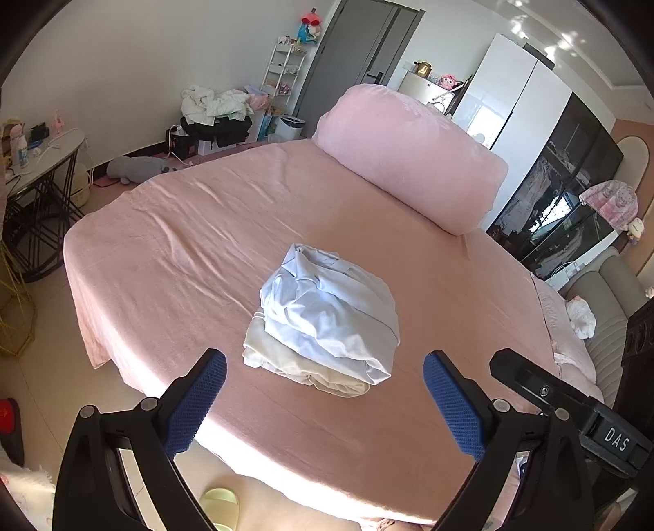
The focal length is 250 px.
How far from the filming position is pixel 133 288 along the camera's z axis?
1.006 feet

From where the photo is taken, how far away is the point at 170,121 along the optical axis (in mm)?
1270

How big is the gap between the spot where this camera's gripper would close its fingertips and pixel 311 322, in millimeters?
125

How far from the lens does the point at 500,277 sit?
0.869 meters

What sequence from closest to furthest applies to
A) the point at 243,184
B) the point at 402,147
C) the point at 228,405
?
the point at 228,405, the point at 243,184, the point at 402,147

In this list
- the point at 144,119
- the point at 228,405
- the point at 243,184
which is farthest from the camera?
the point at 144,119

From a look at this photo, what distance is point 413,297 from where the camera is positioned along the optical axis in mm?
557

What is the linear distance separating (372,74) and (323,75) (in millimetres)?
537

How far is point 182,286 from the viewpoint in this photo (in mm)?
351

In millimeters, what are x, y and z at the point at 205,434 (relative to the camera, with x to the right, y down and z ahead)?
(-169, 223, 280)

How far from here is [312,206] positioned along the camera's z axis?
0.657 m

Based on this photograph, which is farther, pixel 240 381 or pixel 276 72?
pixel 276 72

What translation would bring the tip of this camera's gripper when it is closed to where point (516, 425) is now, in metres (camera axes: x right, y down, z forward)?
(0.064, 0.014, -0.076)

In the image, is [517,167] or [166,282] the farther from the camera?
[517,167]

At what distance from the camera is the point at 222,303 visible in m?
0.365

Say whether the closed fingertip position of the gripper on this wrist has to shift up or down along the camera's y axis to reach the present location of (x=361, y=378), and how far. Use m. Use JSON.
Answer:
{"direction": "down", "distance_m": 0.080}

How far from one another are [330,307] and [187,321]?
21.2 centimetres

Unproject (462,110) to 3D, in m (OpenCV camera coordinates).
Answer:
(1.088, -1.314, 1.410)

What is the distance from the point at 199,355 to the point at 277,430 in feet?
0.464

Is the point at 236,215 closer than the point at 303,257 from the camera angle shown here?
No

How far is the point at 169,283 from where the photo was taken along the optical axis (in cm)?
34.4

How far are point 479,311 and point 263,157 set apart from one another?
2.719 feet

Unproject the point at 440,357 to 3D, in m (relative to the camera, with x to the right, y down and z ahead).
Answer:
(0.052, 0.035, 0.099)

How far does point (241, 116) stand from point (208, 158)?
397mm

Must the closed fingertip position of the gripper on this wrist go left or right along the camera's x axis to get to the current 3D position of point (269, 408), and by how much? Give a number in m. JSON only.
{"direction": "left", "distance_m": 0.069}

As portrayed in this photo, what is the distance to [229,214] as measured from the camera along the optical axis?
504mm

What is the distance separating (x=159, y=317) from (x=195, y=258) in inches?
5.21
